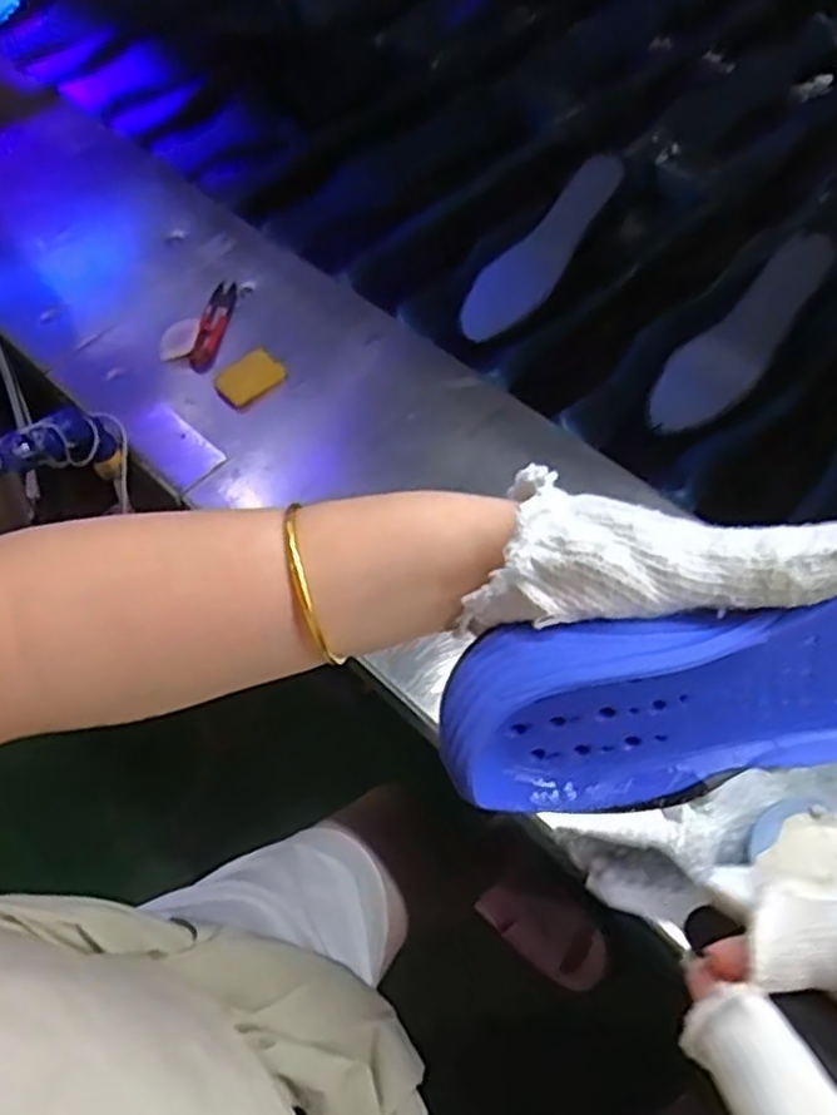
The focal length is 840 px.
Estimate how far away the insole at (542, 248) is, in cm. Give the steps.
Edge pixels: (624, 168), (463, 336)
Physical size across the line of sight: about 21.4 cm
Size in pixels = sqrt((624 - 463)^2 + (336 - 168)^2) = 233 px
Depth = focal length * physical size / size in pixels = 840 * 21.4 / 233 = 77.2 cm
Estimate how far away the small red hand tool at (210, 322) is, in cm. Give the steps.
Edge pixels: (233, 282), (197, 373)
Physical size across the line of sight: about 8.3 cm
Size in pixels = sqrt((233 - 197)^2 + (373 - 282)^2) = 98 px
Depth = focal length * physical size / size in pixels = 840 * 8.3 / 98 = 71.1 cm
